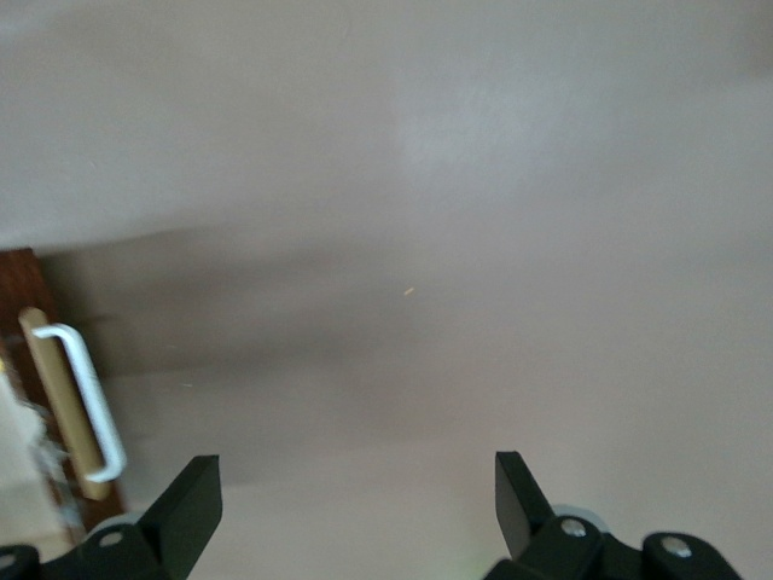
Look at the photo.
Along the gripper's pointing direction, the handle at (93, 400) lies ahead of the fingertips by 29.6 centimetres.
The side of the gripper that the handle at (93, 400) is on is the left.
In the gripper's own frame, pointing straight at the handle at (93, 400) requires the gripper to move down.
